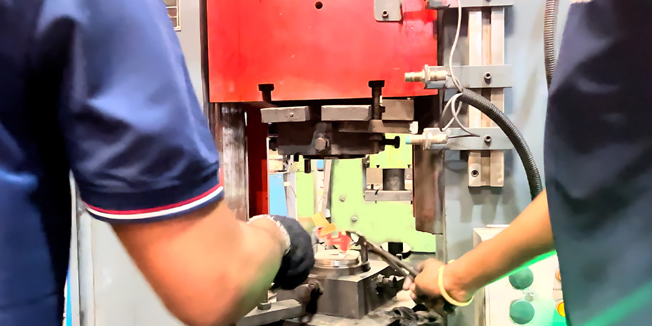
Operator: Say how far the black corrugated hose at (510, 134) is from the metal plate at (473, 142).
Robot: approx. 0.086 m
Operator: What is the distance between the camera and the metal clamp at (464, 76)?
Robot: approx. 1.135 m
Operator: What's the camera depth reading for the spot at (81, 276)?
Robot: approx. 1.394 m
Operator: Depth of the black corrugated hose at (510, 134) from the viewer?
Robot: approx. 1.086 m
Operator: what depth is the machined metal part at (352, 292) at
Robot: approx. 1.241 m
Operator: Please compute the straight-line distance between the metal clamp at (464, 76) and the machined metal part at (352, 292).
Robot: approx. 0.570 m
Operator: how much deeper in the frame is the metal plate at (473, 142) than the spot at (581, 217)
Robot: approx. 0.500 m
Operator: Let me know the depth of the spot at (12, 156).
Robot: approx. 0.663 m
